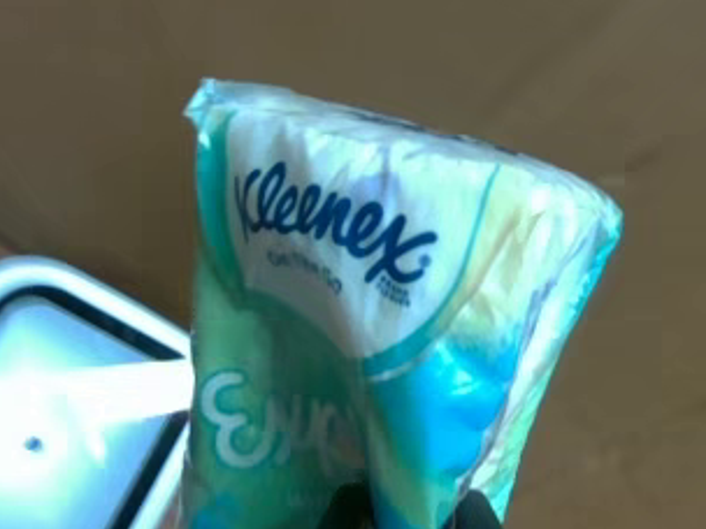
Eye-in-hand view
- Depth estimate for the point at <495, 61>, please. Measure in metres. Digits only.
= 0.239
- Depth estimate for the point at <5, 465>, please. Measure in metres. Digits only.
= 0.236
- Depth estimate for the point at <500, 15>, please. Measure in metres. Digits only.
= 0.229
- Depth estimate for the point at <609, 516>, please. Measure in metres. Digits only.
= 0.368
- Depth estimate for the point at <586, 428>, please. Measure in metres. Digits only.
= 0.333
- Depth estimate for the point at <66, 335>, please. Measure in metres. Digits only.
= 0.252
